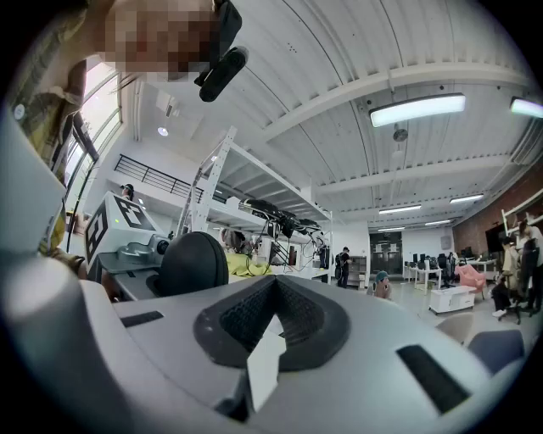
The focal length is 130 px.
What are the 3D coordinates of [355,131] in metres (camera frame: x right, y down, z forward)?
(1.292, -1.319, 1.650)

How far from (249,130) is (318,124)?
1.136 m

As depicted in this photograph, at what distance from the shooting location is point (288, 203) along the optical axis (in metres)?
1.638

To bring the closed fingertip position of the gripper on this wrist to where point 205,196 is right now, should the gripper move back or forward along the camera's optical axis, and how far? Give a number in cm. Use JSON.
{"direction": "forward", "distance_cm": 48.7}

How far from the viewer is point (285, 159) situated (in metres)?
2.605

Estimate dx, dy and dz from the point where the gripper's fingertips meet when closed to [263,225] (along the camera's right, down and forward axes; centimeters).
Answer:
(-7.4, 2.9, 79.3)

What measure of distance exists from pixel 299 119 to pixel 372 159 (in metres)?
1.765

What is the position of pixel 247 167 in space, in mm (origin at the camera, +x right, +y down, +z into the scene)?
(-220, -371, 978)

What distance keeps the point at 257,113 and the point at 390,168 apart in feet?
9.559

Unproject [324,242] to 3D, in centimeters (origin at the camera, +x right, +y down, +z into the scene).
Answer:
(68.3, 39.3, 166.9)

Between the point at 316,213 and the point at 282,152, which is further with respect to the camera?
the point at 282,152

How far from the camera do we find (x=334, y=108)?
4.484 feet

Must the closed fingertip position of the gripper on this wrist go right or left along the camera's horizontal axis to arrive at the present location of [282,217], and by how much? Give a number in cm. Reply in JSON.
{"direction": "right", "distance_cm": 7.6}

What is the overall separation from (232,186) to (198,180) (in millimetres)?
372

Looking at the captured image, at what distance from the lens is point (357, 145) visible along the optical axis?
1.895 m

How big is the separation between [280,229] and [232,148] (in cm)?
69.7

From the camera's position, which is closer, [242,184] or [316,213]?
[242,184]

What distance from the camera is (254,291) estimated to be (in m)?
0.078

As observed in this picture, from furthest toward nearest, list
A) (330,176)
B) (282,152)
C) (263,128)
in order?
1. (330,176)
2. (282,152)
3. (263,128)

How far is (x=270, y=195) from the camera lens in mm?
1471

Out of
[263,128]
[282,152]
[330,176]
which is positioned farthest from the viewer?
[330,176]

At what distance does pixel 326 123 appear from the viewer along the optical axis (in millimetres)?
1637

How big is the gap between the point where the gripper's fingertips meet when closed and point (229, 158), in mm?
944

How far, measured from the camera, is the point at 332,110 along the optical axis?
1413 millimetres

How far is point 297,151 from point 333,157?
74.9cm

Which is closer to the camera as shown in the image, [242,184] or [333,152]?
[242,184]

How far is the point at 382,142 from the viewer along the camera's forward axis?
1669 millimetres
